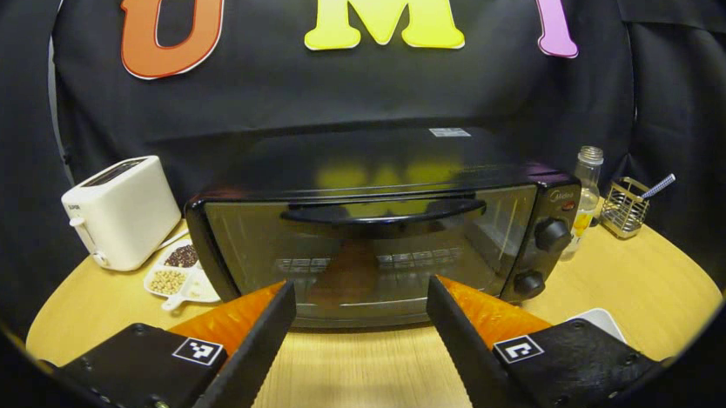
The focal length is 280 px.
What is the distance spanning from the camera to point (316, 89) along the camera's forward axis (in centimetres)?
46.9

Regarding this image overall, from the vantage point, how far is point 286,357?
0.239 meters

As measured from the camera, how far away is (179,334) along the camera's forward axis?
7.7 cm

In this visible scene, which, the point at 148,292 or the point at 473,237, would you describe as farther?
the point at 148,292

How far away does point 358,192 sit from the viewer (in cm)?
17.6

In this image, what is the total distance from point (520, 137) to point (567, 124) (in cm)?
16.5

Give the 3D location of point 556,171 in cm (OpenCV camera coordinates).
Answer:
(16.0, -2.5, 18.8)

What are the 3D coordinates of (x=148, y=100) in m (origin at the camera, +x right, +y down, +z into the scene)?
(-0.466, -0.232, 0.426)

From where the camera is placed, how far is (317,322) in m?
0.253

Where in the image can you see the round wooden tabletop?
(366, 389)

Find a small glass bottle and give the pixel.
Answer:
(587, 184)

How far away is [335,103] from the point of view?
48.3 centimetres

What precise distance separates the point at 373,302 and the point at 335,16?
1.760 feet

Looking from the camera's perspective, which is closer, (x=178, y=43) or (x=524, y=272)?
(x=524, y=272)

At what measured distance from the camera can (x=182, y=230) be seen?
17.59 inches

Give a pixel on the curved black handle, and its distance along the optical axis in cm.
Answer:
[384,210], 16.4 cm

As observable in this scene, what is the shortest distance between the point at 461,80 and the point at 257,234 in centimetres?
50.5

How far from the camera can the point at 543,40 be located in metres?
0.440

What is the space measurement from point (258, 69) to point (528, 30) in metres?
0.611

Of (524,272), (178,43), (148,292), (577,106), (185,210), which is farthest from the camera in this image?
(577,106)

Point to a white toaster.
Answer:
(121, 210)
